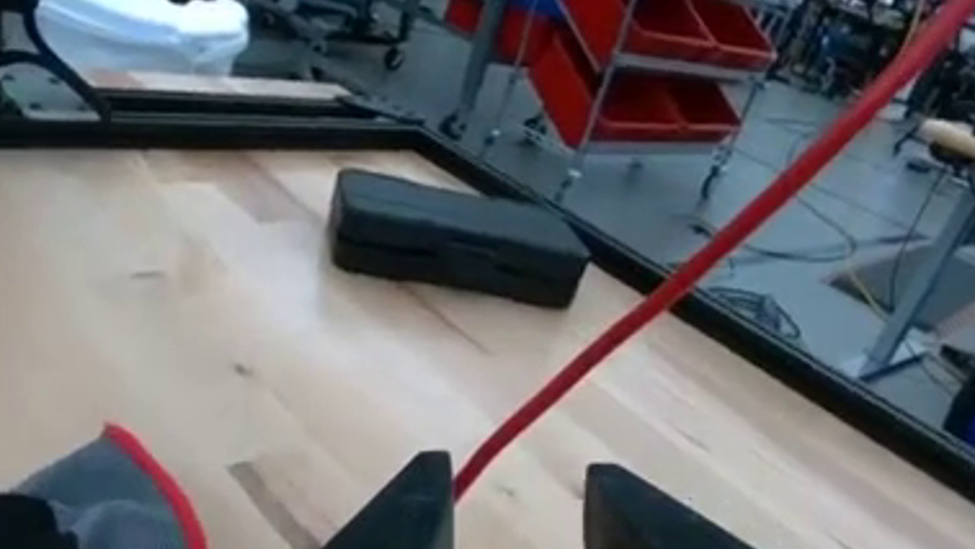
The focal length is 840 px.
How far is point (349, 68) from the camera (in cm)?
384.1
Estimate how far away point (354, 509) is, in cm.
32.4
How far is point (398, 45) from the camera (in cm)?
414.5
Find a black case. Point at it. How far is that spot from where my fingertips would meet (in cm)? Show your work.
Where the fingertips would meet: at (527, 492), depth: about 10.9 cm
Black case: at (426, 233), depth: about 50.0 cm
Ahead = object depth - fingertip depth = 50.0 - 10.9 = 39.1 cm
Right of the fingertips: about -2.2 cm
Down from the fingertips: about -8.9 cm
Straight-line distance = sqrt(ahead^2 + right^2 + down^2) = sqrt(39.1^2 + (-2.2)^2 + (-8.9)^2) = 40.2 cm
